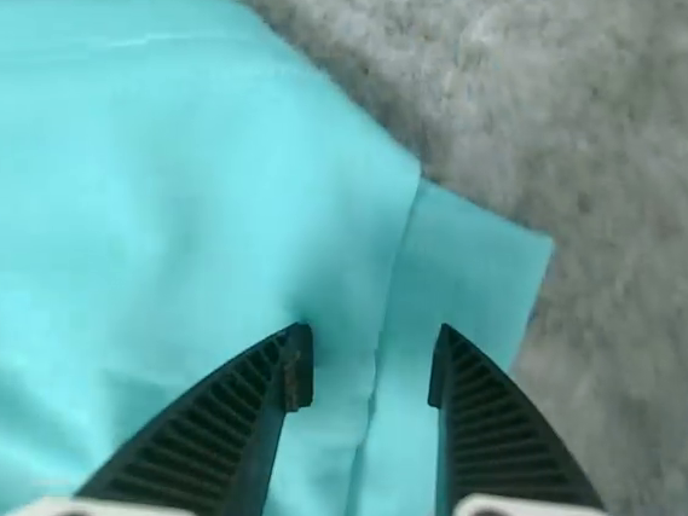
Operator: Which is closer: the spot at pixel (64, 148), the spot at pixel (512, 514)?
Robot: spot at pixel (512, 514)
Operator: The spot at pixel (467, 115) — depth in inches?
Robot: 4.9
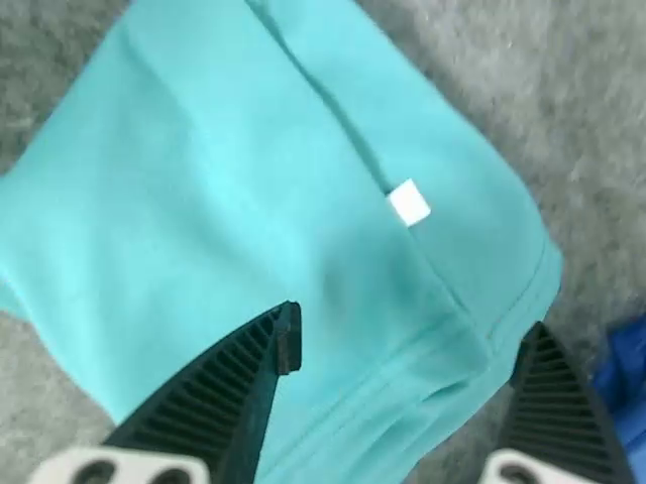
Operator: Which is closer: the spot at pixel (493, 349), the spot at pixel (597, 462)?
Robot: spot at pixel (597, 462)
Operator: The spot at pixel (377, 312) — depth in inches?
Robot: 6.0
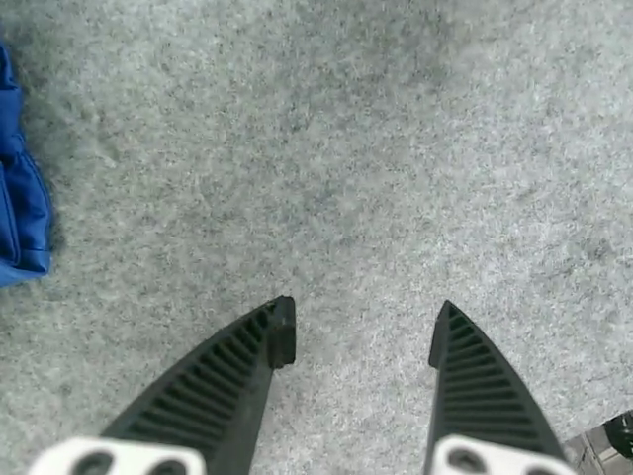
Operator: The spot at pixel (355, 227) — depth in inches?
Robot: 9.1
